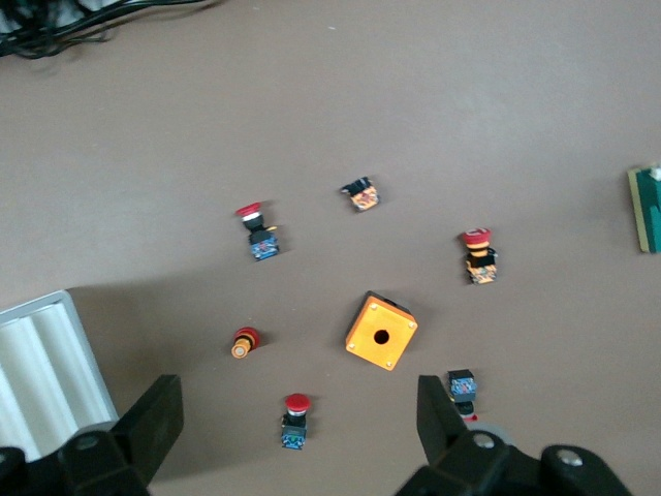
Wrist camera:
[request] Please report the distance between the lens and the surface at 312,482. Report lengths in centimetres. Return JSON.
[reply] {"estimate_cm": 66.2}
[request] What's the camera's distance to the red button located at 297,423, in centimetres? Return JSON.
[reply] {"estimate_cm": 61.9}
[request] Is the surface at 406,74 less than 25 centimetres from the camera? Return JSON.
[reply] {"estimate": false}
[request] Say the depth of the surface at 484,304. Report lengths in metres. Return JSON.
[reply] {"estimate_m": 0.601}
